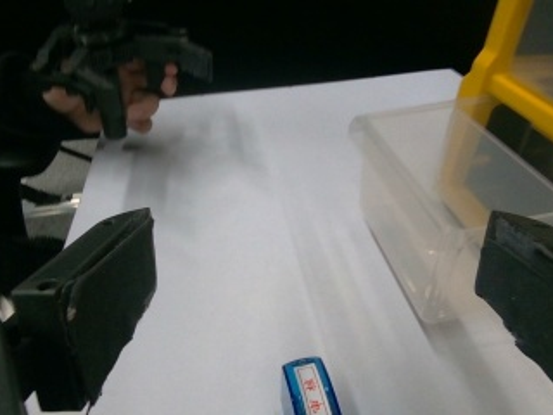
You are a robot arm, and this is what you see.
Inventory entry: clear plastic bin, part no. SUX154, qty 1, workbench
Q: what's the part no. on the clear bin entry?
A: The part number is SUX154.
Q: Estimate the distance that separates the point near (x=310, y=388) and point (x=477, y=70). I need it in cm. No need to be exact. Spell it out.
A: Twenty-four centimetres
Q: How far is point (x=427, y=144) from where the picture was taken? I need it in cm. No need to be exact. Spell it out.
A: Twenty-eight centimetres
Q: If you measured straight from point (x=66, y=199) to the point near (x=422, y=199) with a ruler, what would you get? I need it in cm. No need to be exact. Spell it out.
A: One hundred forty-six centimetres
Q: Looking at this photo, what's the depth of point (x=147, y=134)? I need it in cm. No need to be exact. Spell it out.
A: Forty-four centimetres
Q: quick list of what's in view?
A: A clear plastic container, a small blue object with a white and red label, a yellow frame, a white tabletop, black gripper jaws and a hand by another black device.
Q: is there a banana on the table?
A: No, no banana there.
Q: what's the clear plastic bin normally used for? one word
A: Storage
